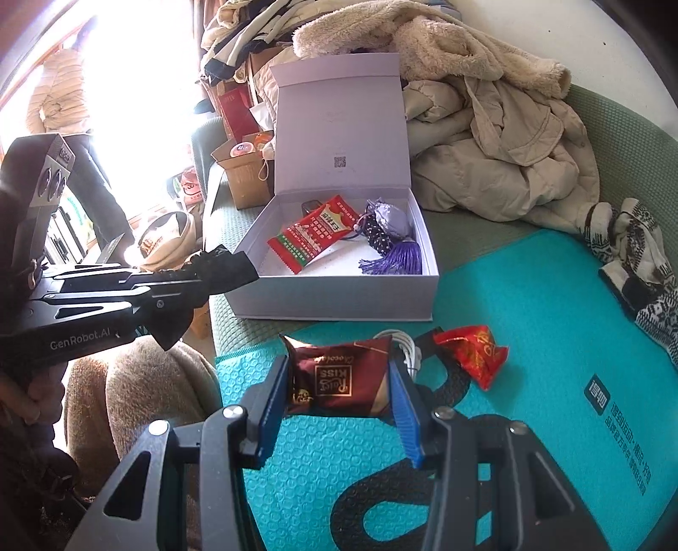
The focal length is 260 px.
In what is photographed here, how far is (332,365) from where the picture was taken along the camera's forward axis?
0.115 m

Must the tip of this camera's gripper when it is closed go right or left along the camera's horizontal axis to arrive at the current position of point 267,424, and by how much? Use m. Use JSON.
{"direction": "left", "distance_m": 0.023}

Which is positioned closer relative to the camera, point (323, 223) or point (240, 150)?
point (323, 223)

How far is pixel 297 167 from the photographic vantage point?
395 mm

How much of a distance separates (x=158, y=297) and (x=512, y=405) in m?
0.292

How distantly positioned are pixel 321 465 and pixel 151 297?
0.172m

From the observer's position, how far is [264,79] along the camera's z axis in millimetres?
456

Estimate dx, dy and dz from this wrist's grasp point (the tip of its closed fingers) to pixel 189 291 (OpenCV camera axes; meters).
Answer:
(-0.098, -0.037, 0.024)

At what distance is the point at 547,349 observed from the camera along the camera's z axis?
0.681ft

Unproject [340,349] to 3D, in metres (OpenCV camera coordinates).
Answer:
(0.001, 0.026, 0.117)

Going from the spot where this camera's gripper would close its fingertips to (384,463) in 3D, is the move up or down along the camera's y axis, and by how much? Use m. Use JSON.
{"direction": "down", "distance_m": 0.094}

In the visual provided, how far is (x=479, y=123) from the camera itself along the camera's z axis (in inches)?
13.12

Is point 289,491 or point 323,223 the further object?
point 323,223

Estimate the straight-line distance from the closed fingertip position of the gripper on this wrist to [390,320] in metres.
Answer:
0.145

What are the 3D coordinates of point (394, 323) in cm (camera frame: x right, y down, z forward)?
(5.9, 3.2, 26.3)

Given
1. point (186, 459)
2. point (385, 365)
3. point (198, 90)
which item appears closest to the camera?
point (186, 459)

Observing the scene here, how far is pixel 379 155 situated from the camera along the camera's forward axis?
37.3 cm

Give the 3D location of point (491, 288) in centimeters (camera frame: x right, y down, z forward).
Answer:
(19.2, -0.5, 28.3)

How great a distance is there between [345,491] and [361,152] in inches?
17.12

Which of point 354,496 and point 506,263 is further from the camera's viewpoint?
point 506,263

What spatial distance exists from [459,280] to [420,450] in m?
0.275

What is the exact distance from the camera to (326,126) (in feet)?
1.226

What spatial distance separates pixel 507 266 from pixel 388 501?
32.0cm

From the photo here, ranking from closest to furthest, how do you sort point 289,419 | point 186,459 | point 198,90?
point 186,459 < point 289,419 < point 198,90

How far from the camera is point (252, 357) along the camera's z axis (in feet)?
0.810

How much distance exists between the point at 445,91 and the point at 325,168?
0.897 ft

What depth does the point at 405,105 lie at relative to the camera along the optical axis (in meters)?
0.350
